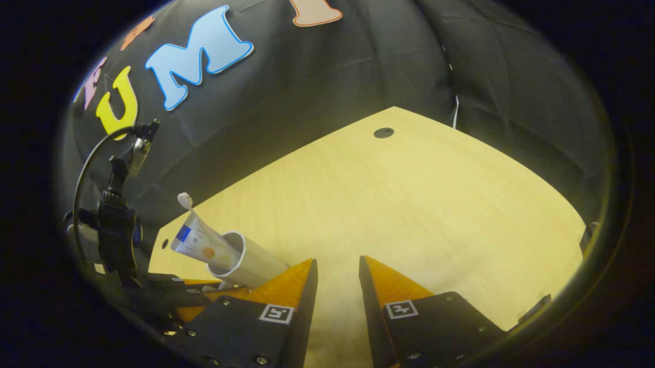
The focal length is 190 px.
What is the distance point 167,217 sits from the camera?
0.624m

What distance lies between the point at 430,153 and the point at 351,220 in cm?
21.7

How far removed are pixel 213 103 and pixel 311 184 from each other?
393 mm

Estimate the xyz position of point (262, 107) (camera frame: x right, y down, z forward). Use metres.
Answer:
(-0.179, -0.245, 0.470)

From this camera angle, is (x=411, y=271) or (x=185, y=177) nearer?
(x=411, y=271)

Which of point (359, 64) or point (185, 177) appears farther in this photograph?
point (185, 177)

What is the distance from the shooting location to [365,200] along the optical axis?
1.008 ft

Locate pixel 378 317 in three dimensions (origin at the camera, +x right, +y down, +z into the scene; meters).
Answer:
(0.026, 0.075, 0.069)

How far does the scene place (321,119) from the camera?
0.535m

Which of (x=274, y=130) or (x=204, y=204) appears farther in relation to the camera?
(x=204, y=204)

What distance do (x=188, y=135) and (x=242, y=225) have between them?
1.249 feet

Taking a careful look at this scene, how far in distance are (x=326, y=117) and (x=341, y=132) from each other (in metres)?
0.070

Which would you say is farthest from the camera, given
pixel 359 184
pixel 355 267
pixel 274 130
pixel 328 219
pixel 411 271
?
pixel 274 130

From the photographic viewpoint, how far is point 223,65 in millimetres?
355

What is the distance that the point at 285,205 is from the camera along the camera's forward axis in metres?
0.380

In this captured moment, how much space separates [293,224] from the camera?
0.327 meters

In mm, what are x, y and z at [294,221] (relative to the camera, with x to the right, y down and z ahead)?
(-59, 76, 331)

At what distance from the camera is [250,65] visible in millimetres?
376

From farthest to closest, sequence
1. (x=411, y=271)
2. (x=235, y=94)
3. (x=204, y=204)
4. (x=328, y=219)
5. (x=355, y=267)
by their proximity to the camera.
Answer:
(x=204, y=204)
(x=235, y=94)
(x=328, y=219)
(x=355, y=267)
(x=411, y=271)

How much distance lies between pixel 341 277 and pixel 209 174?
22.68 inches

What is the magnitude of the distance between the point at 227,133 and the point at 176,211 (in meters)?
0.492

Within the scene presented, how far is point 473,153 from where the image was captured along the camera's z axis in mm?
278

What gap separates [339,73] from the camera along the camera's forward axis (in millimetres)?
454
